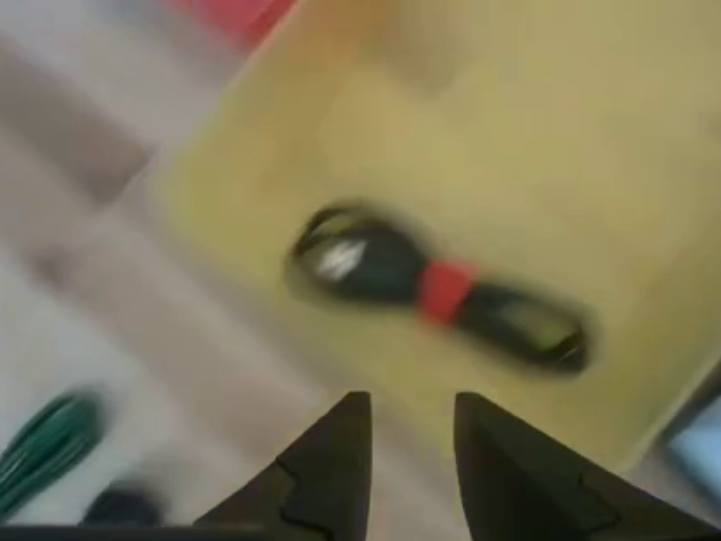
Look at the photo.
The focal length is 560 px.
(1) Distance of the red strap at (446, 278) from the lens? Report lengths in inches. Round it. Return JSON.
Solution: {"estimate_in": 9}
